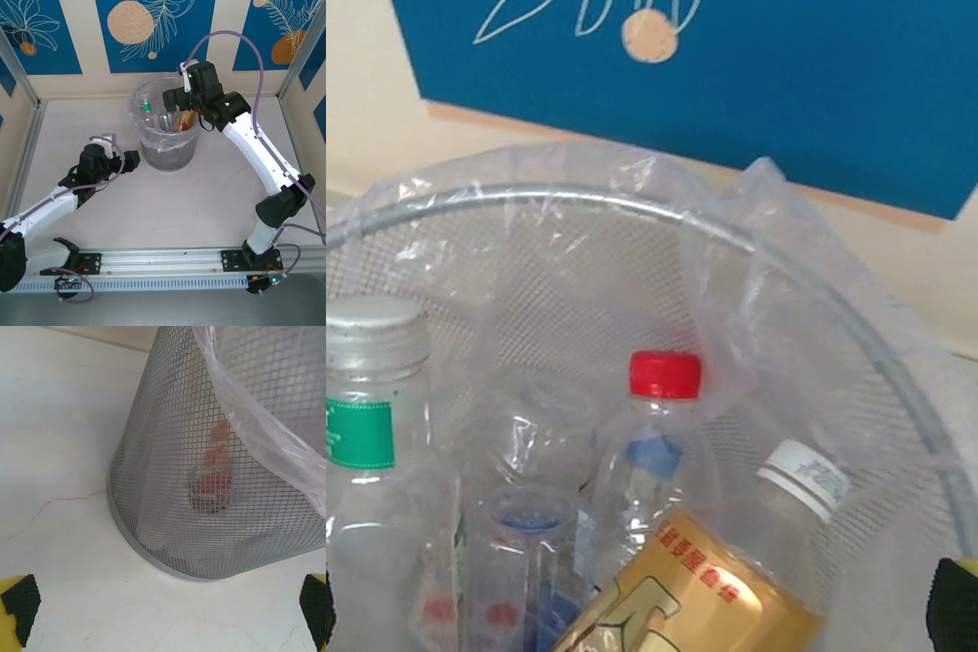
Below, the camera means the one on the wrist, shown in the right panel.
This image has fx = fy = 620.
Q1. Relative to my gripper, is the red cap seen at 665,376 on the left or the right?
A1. right

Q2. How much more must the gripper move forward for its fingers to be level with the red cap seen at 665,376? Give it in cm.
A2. 16.4

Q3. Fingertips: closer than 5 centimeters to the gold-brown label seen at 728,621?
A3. no

